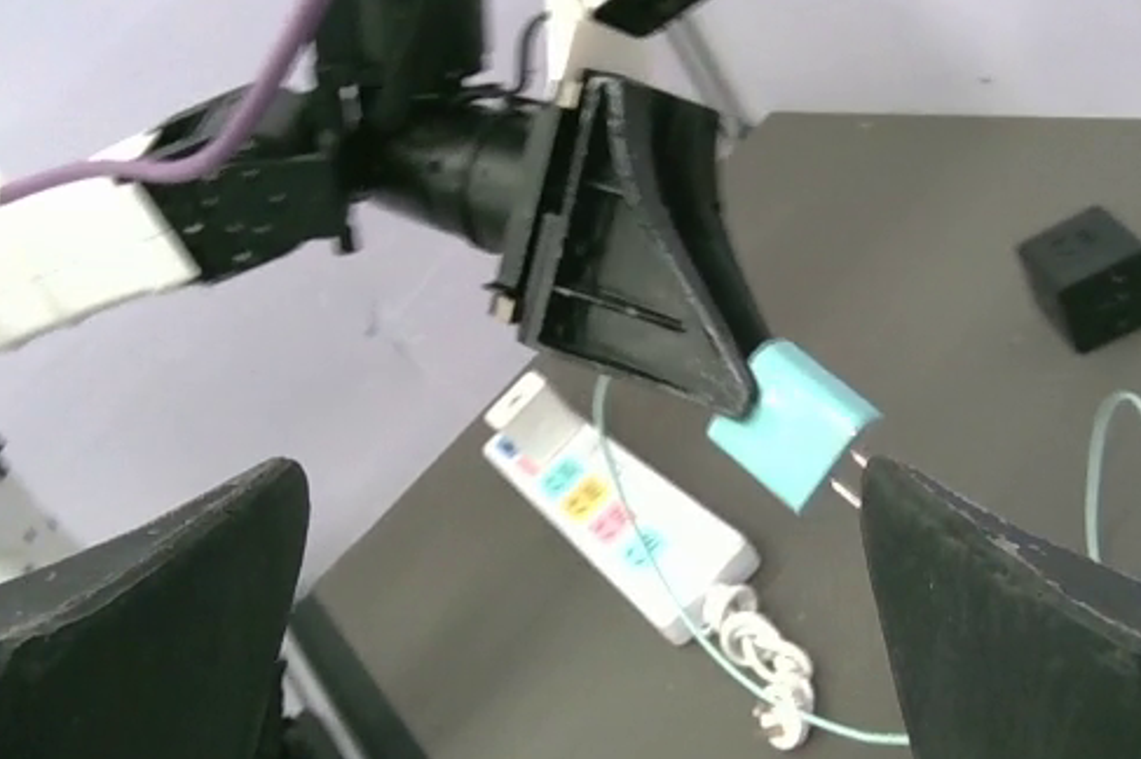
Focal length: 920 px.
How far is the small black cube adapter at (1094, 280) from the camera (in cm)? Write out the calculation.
Actual size ≈ 7.9 cm
Edge pixels: (1065, 222), (1122, 335)
Apparent size = √((1122 − 1065)² + (335 − 222)²) = 127 px
Distance = focal length × actual size / apparent size = 920 × 7.9 / 127 = 57.2 cm
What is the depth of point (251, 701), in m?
0.123
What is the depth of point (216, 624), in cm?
11.2
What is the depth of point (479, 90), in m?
0.368
